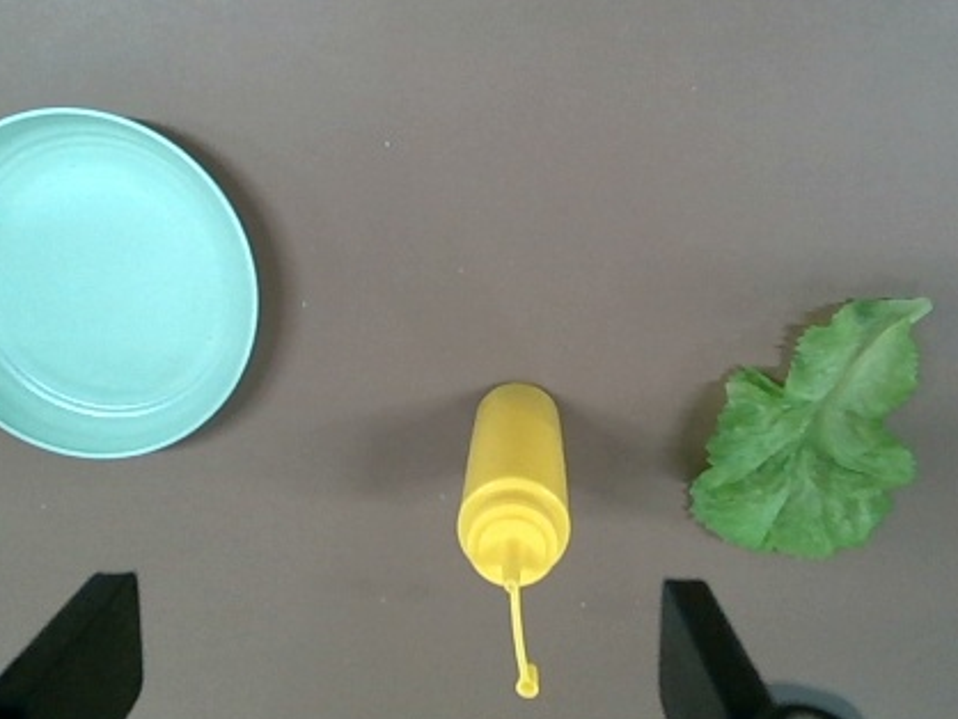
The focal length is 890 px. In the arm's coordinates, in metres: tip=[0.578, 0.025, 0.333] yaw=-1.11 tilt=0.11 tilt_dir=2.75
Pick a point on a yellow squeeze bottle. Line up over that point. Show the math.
Yellow squeeze bottle: pixel (514, 525)
Spot straight below the gripper: (488, 272)
Gap right in the picture ≈ 0.018 m
Gap up in the picture ≈ -0.056 m
Picture right, in the arm's axes = (cos(yaw), sin(yaw)) = (cos(-1.11), sin(-1.11)) = (0.445, -0.896)
Picture up, in the arm's axes = (-sin(yaw), cos(yaw)) = (0.896, 0.445)
Move = gap right × picture right + gap up × picture up = 0.018 × (0.445, -0.896) + (-0.056) × (0.896, 0.445) = (-0.042, -0.041) m
Target = tip + move = (0.578, 0.025) + (-0.042, -0.041) = (0.536, -0.016) m
Distance to move = √((-0.042)² + (-0.041)²) = 0.059 m
Lined up already (within 0.02 m)? 0.059 ≥ 0.02, so no
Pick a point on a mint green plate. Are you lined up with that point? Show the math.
Mint green plate: pixel (81, 259)
Spot straight below the gripper: (488, 272)
Gap right in the picture ≈ -0.231 m
Gap up in the picture ≈ 0.007 m
Picture right, in the arm's axes = (cos(yaw), sin(yaw)) = (cos(-1.11), sin(-1.11)) = (0.445, -0.896)
Picture up, in the arm's axes = (-sin(yaw), cos(yaw)) = (0.896, 0.445)
Move = gap right × picture right + gap up × picture up = -0.231 × (0.445, -0.896) + 0.007 × (0.896, 0.445) = (-0.097, 0.210) m
Target = tip + move = (0.578, 0.025) + (-0.097, 0.210) = (0.481, 0.235) m
Distance to move = √((-0.097)² + 0.210²) = 0.231 m
Lined up (within 0.02 m)? 0.231 ≥ 0.02, so no
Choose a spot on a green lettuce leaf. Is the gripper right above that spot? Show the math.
Green lettuce leaf: pixel (805, 468)
Spot straight below the gripper: (488, 272)
Gap right in the picture ≈ 0.176 m
Gap up in the picture ≈ -0.109 m
Picture right, in the arm's axes = (cos(yaw), sin(yaw)) = (cos(-1.11), sin(-1.11)) = (0.445, -0.896)
Picture up, in the arm's axes = (-sin(yaw), cos(yaw)) = (0.896, 0.445)
Move = gap right × picture right + gap up × picture up = 0.176 × (0.445, -0.896) + (-0.109) × (0.896, 0.445) = (-0.019, -0.206) m
Target = tip + move = (0.578, 0.025) + (-0.019, -0.206) = (0.559, -0.181) m
Distance to move = √((-0.019)² + (-0.206)²) = 0.207 m
Lined up (within 0.02 m)? 0.207 ≥ 0.02, so no
